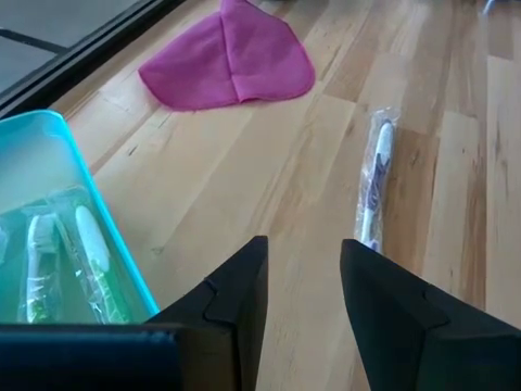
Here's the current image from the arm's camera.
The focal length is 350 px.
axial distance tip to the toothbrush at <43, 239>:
11.6 centimeters
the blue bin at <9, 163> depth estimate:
25.0 centimeters
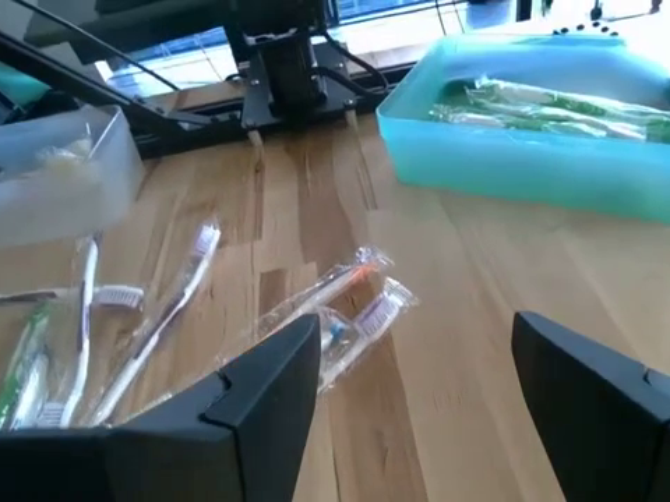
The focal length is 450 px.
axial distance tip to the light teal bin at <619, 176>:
21.7 centimeters
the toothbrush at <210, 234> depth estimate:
36.4 centimeters
